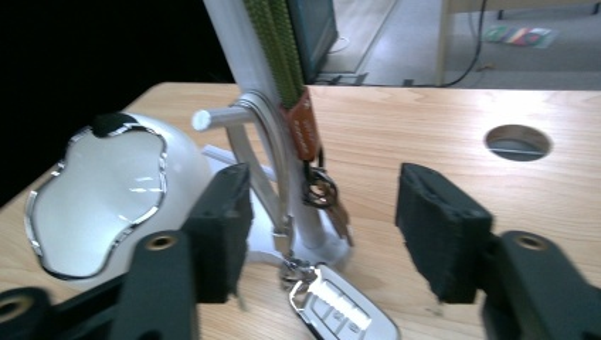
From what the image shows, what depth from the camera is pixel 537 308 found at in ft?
0.161

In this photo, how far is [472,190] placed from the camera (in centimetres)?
24.9

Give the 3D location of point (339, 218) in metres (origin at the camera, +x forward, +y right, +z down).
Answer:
(0.191, 0.025, 0.031)

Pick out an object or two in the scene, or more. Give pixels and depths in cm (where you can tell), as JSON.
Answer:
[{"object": "silver key fob", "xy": [343, 312]}, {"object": "green lanyard", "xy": [277, 43], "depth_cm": 12.4}]

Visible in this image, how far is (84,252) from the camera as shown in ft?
0.785

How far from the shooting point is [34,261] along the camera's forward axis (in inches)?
12.25

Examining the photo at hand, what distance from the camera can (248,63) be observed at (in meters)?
0.131

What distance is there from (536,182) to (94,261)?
35.0 centimetres

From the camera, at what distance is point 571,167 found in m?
0.242

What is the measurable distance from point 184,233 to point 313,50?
1.810 meters

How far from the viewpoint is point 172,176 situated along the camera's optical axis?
200 millimetres

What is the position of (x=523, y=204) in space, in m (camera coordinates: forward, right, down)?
(0.230, 0.168, 0.026)

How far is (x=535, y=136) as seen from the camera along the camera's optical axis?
280 mm

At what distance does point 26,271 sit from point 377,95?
41.9cm

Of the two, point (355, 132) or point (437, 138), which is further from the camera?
point (355, 132)

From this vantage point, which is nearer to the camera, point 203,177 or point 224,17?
point 224,17

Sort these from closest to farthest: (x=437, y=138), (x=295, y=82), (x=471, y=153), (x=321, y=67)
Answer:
(x=295, y=82) → (x=471, y=153) → (x=437, y=138) → (x=321, y=67)

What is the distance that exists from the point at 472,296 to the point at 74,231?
0.284 meters
